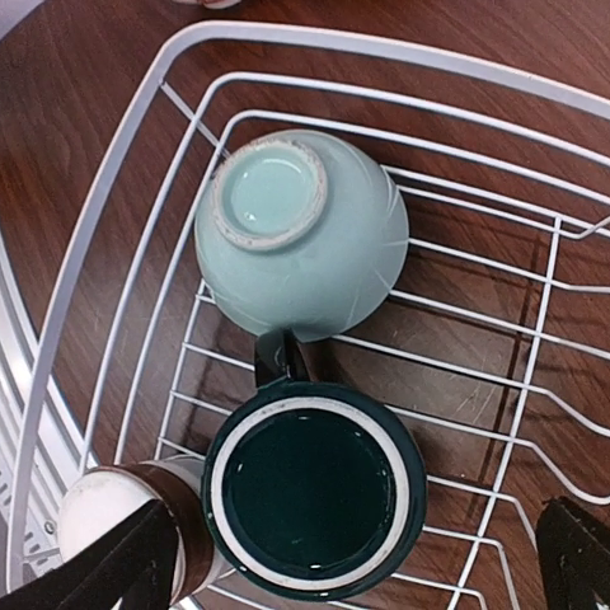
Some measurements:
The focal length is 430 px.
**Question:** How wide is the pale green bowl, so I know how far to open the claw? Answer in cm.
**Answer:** 10.1

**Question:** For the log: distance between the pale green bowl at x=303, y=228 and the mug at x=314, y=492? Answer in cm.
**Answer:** 10.1

